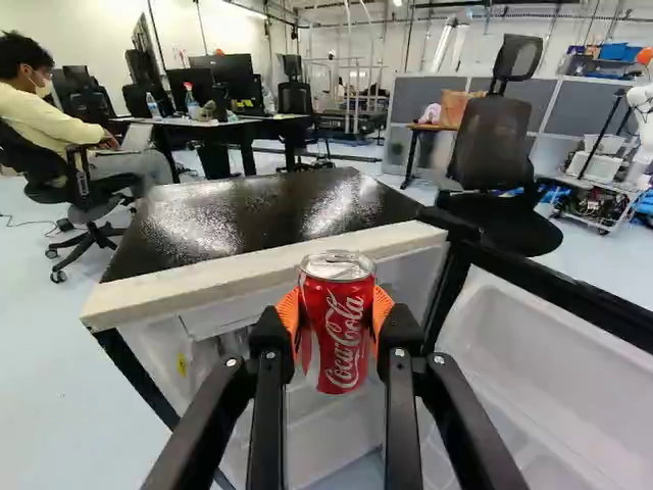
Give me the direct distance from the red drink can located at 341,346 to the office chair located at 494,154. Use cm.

152.6

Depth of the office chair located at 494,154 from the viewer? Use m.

1.295

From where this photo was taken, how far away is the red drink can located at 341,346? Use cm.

18.0

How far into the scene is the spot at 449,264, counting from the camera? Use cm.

38.0

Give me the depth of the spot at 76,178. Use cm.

122.9

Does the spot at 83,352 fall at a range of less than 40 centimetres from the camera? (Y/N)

N

